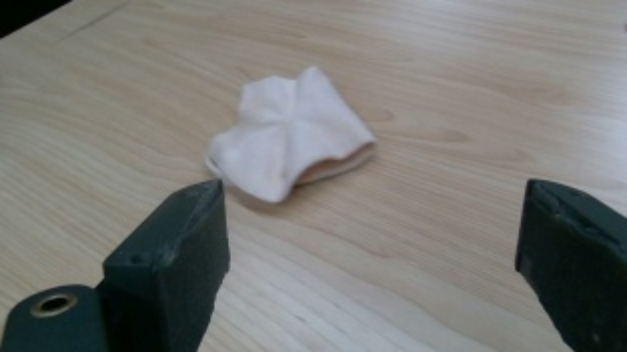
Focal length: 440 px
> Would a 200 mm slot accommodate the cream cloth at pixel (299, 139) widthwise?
yes
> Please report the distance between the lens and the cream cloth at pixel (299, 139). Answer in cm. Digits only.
25.8
